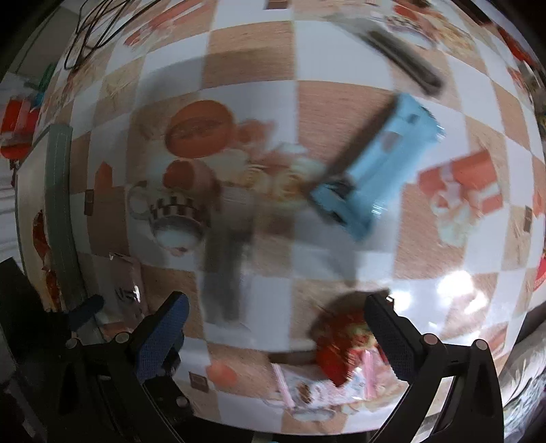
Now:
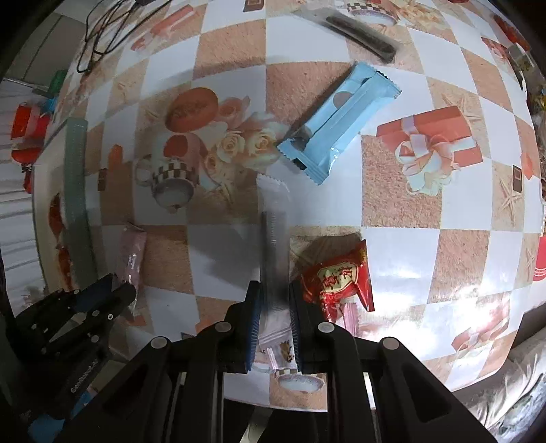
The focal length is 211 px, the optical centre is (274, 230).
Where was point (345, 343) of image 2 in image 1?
on the gripper
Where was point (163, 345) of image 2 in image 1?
on the gripper
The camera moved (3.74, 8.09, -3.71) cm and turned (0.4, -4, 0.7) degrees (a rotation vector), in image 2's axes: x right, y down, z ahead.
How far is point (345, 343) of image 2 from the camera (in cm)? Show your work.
Same point in image 1: it moves with the camera, so can't triangulate
Depth ≈ 6.2 cm
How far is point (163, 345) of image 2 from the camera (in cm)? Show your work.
Same point in image 1: it moves with the camera, so can't triangulate
Depth ≈ 6.0 cm
